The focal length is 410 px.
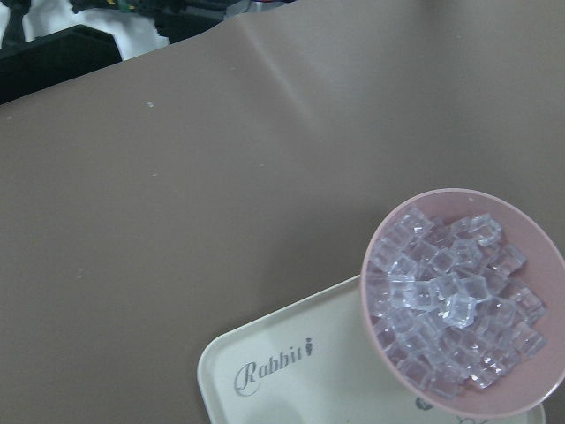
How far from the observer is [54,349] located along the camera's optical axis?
39.7 centimetres

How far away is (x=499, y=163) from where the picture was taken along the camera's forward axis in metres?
0.527

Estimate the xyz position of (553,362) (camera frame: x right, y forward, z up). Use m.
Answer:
(0.236, 0.355, -0.129)

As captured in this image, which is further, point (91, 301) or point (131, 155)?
point (131, 155)

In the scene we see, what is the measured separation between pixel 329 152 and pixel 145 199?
0.740 feet

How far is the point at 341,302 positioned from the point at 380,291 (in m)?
0.071

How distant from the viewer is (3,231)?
0.432 meters

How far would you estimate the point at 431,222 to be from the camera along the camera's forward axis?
42.0cm

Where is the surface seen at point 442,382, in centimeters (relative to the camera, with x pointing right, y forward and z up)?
(14.4, 36.9, -15.1)

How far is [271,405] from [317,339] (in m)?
0.078

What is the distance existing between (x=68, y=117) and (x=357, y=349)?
42.4 centimetres

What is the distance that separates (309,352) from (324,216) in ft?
0.496

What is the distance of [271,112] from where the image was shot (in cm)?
51.9

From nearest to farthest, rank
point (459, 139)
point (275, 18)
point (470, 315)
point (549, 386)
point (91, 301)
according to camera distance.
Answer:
point (549, 386)
point (470, 315)
point (91, 301)
point (459, 139)
point (275, 18)

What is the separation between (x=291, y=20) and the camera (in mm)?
576

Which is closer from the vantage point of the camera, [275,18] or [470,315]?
[470,315]

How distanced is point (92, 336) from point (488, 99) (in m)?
0.568

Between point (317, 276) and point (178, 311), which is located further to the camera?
point (317, 276)

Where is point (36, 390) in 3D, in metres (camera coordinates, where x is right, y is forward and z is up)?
(-0.231, 0.383, -0.165)

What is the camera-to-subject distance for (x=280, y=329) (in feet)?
1.394

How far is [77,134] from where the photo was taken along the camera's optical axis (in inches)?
18.94

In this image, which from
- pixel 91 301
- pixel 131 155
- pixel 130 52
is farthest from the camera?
pixel 130 52

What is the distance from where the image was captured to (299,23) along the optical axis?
57.6 cm
